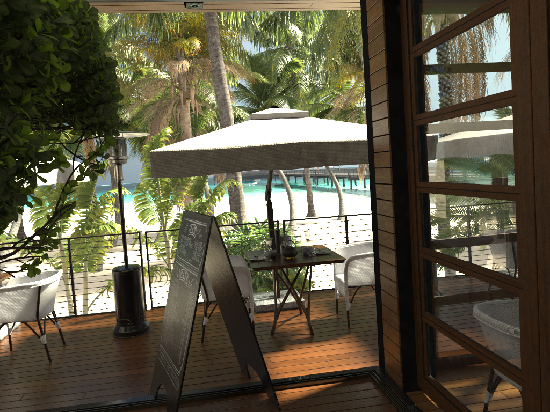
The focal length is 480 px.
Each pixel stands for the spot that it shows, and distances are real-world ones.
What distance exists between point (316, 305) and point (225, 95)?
755 centimetres

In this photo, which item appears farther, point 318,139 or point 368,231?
point 368,231

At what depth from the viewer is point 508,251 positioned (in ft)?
7.67

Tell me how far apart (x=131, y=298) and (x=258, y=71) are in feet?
92.7

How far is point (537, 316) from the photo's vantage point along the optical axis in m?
2.13

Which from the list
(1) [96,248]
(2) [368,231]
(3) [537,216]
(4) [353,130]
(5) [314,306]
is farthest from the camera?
(2) [368,231]

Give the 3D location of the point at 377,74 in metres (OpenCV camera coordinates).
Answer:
(0.74, -0.89, 3.45)

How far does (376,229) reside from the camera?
369 centimetres

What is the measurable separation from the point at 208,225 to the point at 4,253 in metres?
21.1

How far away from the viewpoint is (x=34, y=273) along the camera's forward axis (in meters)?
1.19

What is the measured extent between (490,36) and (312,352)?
301 cm

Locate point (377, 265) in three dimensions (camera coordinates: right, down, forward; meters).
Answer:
(0.80, 0.54, 3.74)

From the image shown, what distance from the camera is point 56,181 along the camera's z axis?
4.53 meters

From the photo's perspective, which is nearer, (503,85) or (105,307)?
(503,85)

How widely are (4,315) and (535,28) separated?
467 centimetres

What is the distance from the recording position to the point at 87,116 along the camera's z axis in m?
1.11

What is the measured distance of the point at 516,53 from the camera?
2134 millimetres

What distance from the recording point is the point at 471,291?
2690mm

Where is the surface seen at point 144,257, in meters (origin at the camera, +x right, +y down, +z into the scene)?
(-6.07, 2.83, 22.10)

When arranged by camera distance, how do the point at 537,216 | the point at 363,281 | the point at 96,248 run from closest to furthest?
the point at 537,216 → the point at 363,281 → the point at 96,248

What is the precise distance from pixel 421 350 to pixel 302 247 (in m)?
2.29

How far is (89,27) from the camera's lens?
40.5 inches

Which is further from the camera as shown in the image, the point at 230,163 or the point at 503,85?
the point at 230,163
